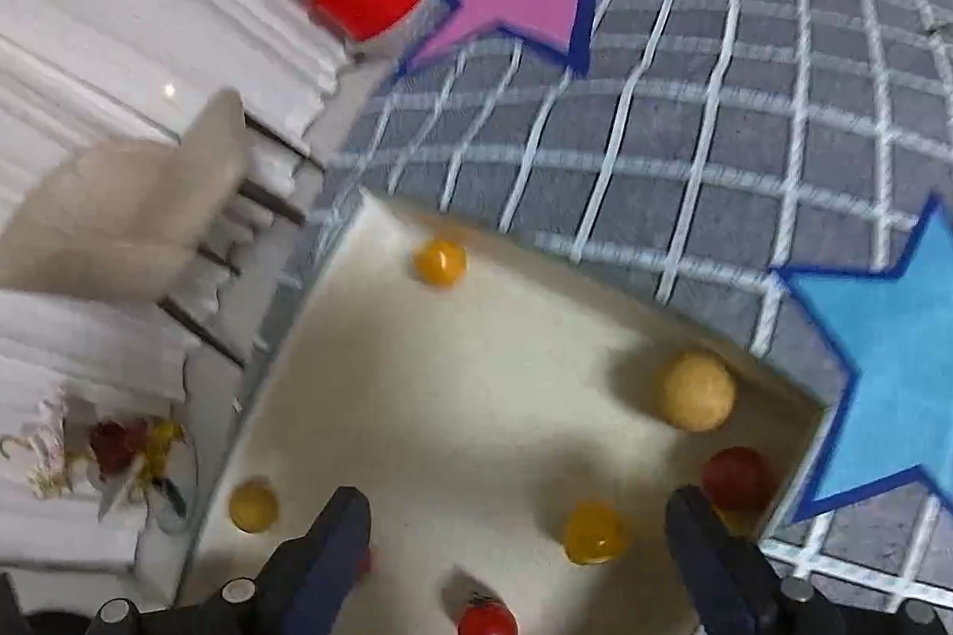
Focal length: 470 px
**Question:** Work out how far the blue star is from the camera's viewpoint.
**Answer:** 12 cm

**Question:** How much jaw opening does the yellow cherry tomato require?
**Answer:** 2 cm

